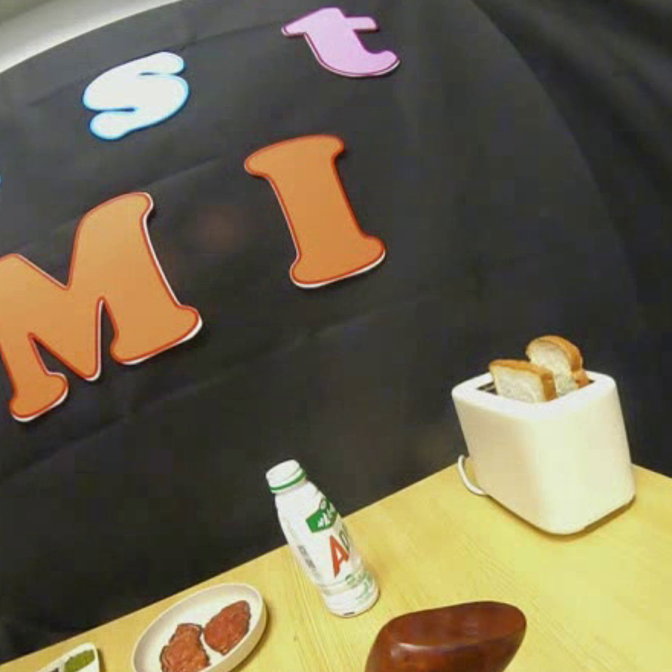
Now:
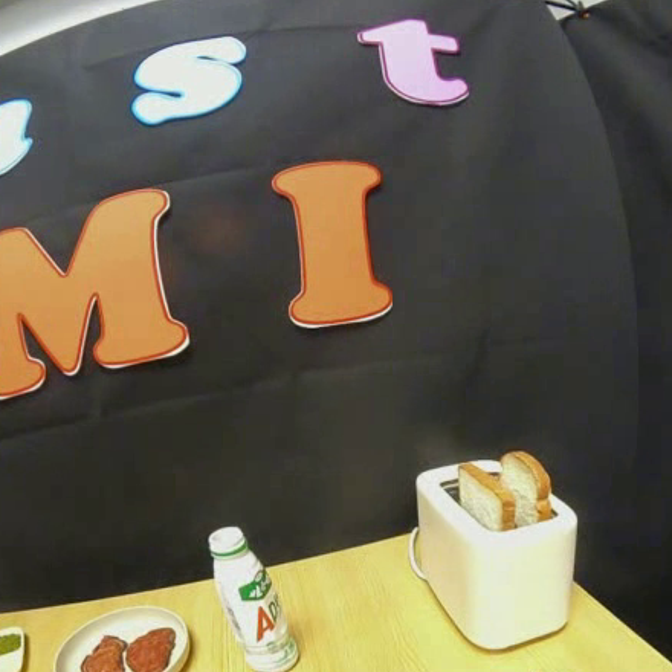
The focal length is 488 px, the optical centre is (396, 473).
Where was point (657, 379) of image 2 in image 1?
[651, 277]
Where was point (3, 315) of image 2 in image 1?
[14, 339]
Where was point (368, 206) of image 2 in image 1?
[339, 171]
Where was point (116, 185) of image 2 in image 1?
[96, 197]
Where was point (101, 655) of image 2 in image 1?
[178, 643]
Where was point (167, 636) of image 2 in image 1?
[241, 607]
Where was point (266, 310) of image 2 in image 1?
[268, 280]
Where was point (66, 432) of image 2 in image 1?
[100, 438]
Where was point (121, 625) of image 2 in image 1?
[193, 610]
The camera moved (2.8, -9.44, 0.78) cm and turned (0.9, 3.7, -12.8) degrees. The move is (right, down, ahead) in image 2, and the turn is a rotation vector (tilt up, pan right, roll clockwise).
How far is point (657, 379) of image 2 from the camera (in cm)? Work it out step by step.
In image 1: (651, 277)
Lens distortion: too large to triangulate
Depth by eye ≈ 76.0 cm
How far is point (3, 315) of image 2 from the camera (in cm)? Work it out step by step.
In image 1: (14, 339)
Lens distortion: too large to triangulate
Depth by eye ≈ 53.8 cm
